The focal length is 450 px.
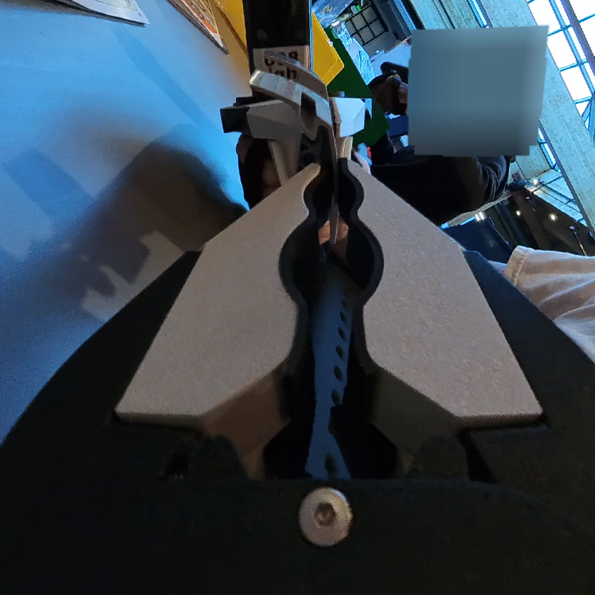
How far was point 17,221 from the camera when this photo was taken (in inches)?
5.84

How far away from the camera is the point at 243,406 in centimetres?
7.3

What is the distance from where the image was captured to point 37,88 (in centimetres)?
17.9

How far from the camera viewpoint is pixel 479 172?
111.1 cm

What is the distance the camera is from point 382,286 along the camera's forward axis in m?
0.09

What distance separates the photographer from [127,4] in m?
0.29

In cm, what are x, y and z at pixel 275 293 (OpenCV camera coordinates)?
(-0.3, -0.2, 8.7)

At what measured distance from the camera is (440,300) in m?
0.08

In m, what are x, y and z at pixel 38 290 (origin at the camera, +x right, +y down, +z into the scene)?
(-0.077, -0.005, 0.146)

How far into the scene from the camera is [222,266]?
0.09m

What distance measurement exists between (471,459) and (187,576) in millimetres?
36

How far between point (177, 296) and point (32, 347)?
0.07m

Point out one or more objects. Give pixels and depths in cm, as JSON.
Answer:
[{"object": "blue holed beam", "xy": [333, 336], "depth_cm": 29.5}]
